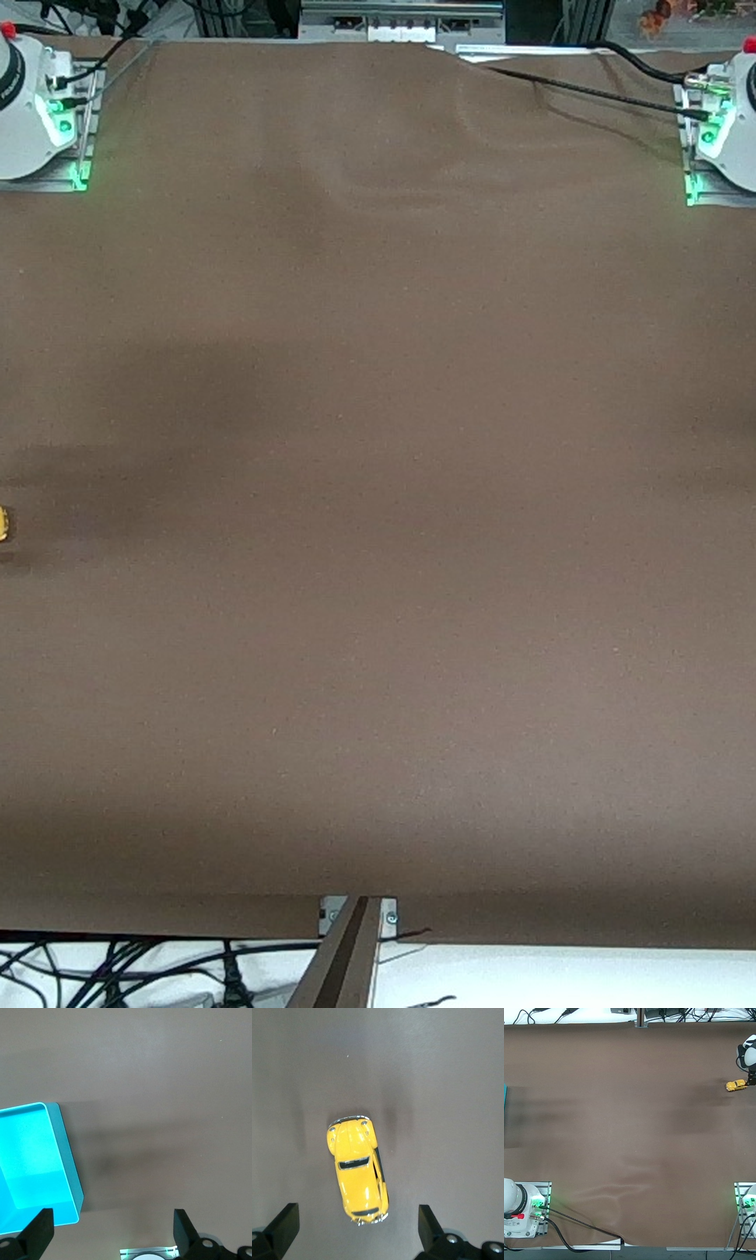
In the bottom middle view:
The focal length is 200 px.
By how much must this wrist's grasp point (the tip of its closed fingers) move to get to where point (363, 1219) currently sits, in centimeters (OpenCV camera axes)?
(0.0, 2.3, 3.3)

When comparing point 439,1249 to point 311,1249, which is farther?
point 311,1249

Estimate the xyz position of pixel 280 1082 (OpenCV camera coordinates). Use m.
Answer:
(-0.097, -0.051, 0.198)

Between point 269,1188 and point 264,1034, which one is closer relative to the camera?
point 264,1034

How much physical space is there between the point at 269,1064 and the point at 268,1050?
0.044 ft

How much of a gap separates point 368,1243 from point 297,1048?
21.8 centimetres

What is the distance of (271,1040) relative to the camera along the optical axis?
0.631ft

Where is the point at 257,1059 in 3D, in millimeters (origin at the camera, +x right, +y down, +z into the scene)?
(-117, -73, 194)

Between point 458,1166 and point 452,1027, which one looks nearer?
point 452,1027

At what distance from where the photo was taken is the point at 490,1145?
211mm

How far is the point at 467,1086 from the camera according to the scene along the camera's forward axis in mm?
202

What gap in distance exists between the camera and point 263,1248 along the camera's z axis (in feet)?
0.31

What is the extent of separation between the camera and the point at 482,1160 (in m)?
0.21

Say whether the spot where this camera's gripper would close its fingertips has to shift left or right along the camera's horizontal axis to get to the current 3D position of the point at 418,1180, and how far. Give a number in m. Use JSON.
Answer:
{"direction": "right", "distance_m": 0.057}

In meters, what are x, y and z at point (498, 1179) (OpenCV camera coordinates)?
(0.129, 0.048, 0.217)

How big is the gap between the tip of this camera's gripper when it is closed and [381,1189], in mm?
36

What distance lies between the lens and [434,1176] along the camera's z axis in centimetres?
21.5

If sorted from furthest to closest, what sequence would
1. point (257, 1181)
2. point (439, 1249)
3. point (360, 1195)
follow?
point (257, 1181), point (360, 1195), point (439, 1249)

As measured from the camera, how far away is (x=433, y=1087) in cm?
20.2

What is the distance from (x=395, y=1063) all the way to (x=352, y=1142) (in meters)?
0.09

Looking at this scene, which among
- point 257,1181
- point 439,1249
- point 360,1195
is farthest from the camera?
point 257,1181

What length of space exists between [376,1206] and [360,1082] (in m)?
0.12

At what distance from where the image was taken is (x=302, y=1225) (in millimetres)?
221

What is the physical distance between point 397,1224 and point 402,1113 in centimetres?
12.2

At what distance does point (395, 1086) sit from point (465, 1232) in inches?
6.99

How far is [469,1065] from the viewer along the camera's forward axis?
199mm

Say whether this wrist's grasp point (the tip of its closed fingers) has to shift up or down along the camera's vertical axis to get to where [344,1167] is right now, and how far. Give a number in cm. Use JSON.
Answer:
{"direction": "up", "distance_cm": 3.1}
